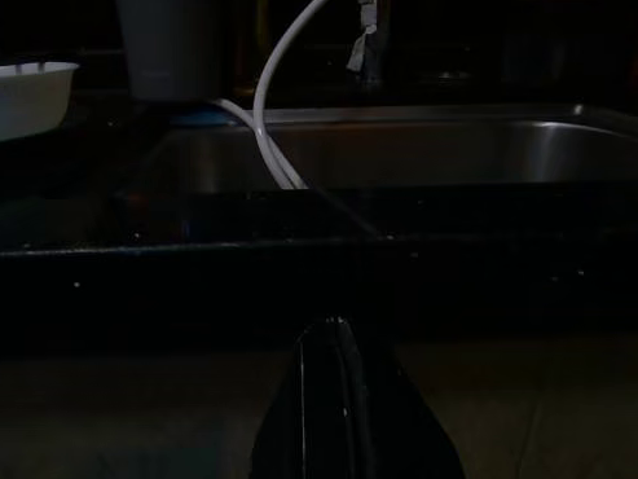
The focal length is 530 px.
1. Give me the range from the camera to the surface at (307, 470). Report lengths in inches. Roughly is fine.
Approx. 3 in
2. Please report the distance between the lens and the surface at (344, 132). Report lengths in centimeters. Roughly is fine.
Approx. 63 cm
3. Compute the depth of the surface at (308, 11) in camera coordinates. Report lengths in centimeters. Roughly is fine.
Approx. 53 cm
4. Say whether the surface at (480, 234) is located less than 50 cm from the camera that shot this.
Yes
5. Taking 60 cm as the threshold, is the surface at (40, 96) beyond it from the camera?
No
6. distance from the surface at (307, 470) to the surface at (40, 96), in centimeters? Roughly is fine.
Approx. 33 cm
